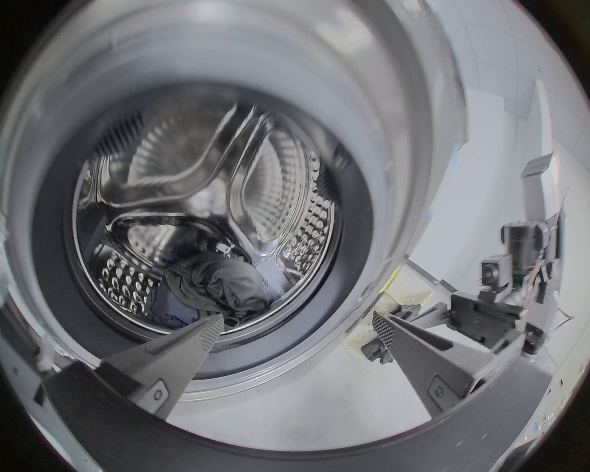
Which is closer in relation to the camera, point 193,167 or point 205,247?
point 193,167

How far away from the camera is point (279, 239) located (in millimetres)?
496

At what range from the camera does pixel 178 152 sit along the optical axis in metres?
0.249

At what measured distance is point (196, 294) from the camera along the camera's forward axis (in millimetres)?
251

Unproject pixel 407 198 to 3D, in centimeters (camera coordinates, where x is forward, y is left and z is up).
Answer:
(15.5, -12.8, 4.1)

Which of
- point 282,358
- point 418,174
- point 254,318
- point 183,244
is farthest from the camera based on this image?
point 183,244

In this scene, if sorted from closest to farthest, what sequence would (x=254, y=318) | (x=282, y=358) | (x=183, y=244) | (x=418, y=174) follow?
(x=418, y=174), (x=282, y=358), (x=254, y=318), (x=183, y=244)

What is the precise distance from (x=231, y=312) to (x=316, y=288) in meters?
0.166

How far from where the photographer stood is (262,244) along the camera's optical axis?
0.473m

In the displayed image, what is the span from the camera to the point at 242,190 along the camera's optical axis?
1.141 feet

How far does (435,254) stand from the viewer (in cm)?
171.2

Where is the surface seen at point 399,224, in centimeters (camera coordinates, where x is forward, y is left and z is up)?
(17.6, -13.0, 1.3)

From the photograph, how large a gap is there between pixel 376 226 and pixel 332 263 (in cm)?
9.9

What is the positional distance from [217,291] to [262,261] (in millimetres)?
220

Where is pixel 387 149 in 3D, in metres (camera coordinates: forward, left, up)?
(0.105, -0.072, 0.067)

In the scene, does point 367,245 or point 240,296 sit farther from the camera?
point 240,296

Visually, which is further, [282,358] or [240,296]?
[240,296]

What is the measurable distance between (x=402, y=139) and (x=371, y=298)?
25.7 cm

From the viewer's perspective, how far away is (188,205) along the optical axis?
30.5 cm

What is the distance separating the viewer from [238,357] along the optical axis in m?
0.204

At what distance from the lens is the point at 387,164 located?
0.111m

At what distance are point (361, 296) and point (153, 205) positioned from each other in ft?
1.448

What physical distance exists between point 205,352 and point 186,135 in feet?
1.157
